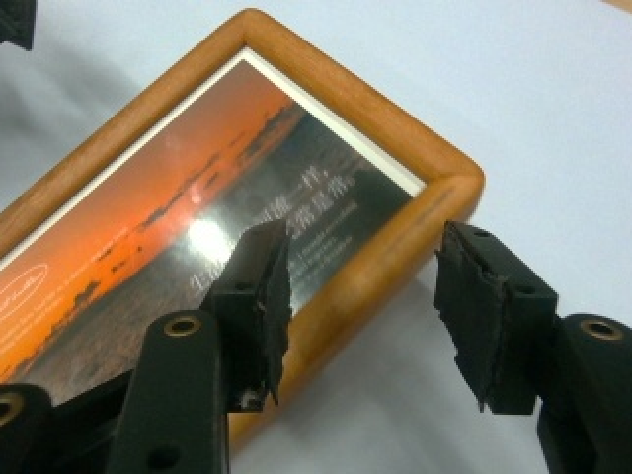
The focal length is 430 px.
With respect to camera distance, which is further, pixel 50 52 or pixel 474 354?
pixel 50 52

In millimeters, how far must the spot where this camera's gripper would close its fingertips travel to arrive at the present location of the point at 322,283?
19

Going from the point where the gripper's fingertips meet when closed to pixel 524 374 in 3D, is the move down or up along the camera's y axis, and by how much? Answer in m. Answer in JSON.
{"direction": "down", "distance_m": 0.017}

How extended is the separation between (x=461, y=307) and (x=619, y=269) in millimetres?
130

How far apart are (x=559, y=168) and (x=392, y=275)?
0.434ft

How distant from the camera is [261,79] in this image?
159mm

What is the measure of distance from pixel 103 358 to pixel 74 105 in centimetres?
16.0

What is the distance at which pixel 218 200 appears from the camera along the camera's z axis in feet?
0.476

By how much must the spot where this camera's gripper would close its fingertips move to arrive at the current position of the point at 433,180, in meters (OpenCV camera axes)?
(0.026, -0.024, 0.020)

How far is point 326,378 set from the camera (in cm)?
15.7

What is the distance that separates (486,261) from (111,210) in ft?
0.418

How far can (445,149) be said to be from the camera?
134 millimetres

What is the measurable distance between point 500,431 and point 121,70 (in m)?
0.258

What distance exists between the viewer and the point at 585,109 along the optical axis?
8.82 inches

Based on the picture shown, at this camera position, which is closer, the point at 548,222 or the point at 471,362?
the point at 471,362

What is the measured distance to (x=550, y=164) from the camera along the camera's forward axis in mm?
205

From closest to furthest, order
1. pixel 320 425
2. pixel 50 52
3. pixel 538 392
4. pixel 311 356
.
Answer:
pixel 538 392, pixel 311 356, pixel 320 425, pixel 50 52

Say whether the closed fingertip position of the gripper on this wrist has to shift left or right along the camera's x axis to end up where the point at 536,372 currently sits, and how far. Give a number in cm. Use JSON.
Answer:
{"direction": "right", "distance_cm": 2.8}

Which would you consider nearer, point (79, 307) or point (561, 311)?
point (79, 307)

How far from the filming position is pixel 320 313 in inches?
4.82

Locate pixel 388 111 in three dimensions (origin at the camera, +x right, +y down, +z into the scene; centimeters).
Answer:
(2.4, -4.2, 14.2)

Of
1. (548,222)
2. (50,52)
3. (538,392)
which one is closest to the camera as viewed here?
(538,392)

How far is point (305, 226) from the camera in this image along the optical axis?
135mm

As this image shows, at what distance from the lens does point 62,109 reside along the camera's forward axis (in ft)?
0.751

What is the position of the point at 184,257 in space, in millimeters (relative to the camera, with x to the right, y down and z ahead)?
(-43, 7, 140)

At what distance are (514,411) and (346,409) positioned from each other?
0.084m

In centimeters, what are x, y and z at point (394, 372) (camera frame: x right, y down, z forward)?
(2.9, 5.0, 15.7)
